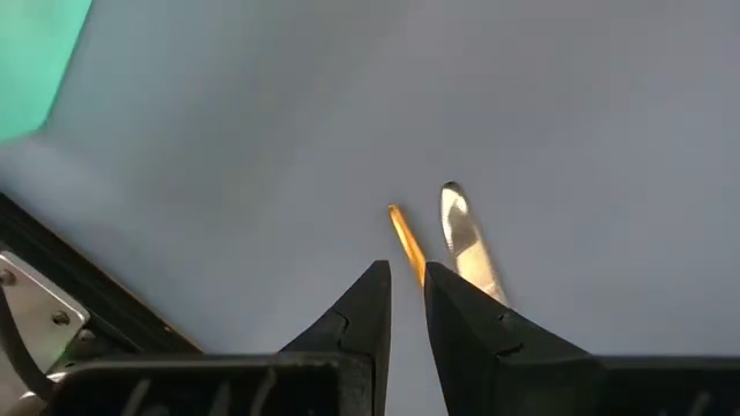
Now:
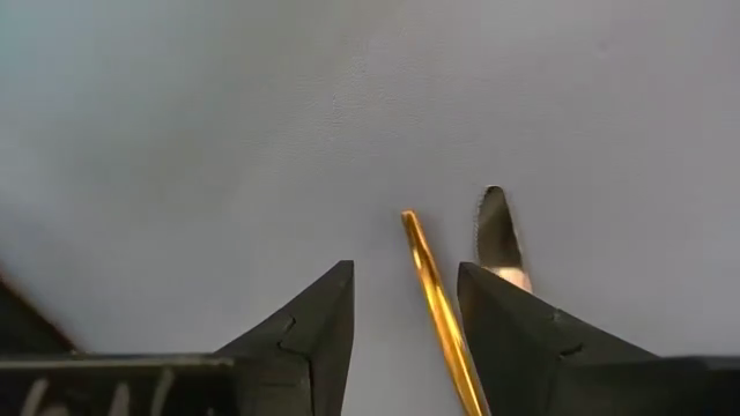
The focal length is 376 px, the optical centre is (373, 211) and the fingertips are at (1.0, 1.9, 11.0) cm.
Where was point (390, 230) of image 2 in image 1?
[380, 222]
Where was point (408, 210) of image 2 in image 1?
[392, 204]
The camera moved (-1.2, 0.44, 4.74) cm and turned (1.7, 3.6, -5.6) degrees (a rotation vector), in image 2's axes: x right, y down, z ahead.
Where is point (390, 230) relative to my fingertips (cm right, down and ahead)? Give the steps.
Match in image 1: (380, 222)
Lens distortion: small
With the camera's turn undone = (380, 222) rotated by (-1.7, -3.6, 5.6) degrees = (355, 233)
Parallax in x = 355 - 390 = -35 px
Pixels from centre = 355 - 373 = -18 px
Depth = (focal length * move right - pixels from centre * move ahead) / parallax = (376 * (-1.2) - (-18) * 4.74) / (-35) = (-451.2 - (-85.32)) / (-35) = -365.88 / (-35) = 10.5 cm
Right of the camera = (x - centre x) * depth / focal length = (390 - 373) * 10.5 / 376 = 0.5 cm
Down from the camera = (y - centre y) * depth / focal length = (230 - 211) * 10.5 / 376 = 0.5 cm
Offset = (right, down, depth) - fingertips = (0.5, 0.5, 10.5) - (1.0, 1.9, 11.0) = (-0.5, -1.4, -0.5) cm
If I closed now, would that point be between the fingertips? maybe
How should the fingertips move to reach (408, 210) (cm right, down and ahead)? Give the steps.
Match in image 1: (392, 204)
Lens distortion: small
With the camera's turn undone = (392, 204) rotated by (-1.7, -3.6, 5.6) degrees = (368, 216)
Parallax in x = 368 - 408 = -40 px
Pixels from centre = 368 - 373 = -5 px
Depth = (focal length * move right - pixels from centre * move ahead) / parallax = (376 * (-1.2) - (-5) * 4.74) / (-40) = (-451.2 - (-23.7)) / (-40) = -427.5 / (-40) = 10.7 cm
Right of the camera = (x - centre x) * depth / focal length = (408 - 373) * 10.7 / 376 = 1.0 cm
Down from the camera = (y - centre y) * depth / focal length = (210 - 211) * 10.7 / 376 = 0.0 cm
Offset = (right, down, depth) - fingertips = (1.0, 0.0, 10.7) - (1.0, 1.9, 11.0) = (0.0, -1.9, -0.3) cm
If I closed now, would that point be between the fingertips? no
